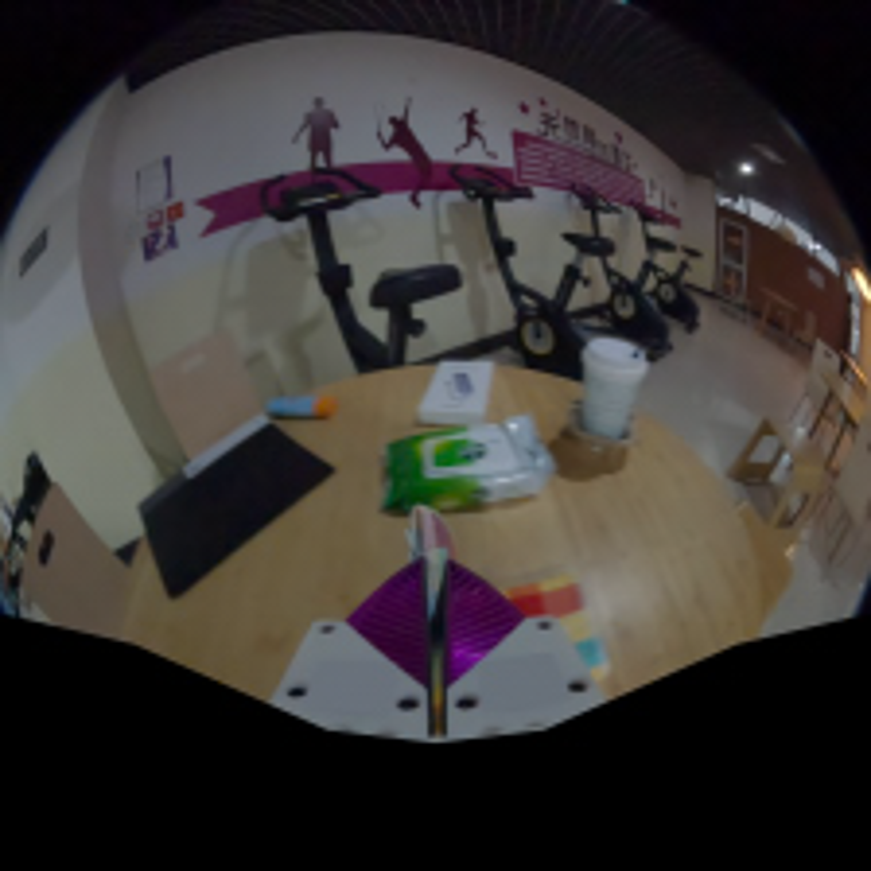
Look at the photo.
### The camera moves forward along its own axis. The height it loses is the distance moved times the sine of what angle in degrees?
37

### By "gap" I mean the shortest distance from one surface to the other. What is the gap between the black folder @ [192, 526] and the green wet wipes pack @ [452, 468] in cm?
9.3

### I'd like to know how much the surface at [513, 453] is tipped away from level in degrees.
4

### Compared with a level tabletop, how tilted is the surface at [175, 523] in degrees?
4

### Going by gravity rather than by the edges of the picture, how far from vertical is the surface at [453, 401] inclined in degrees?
88

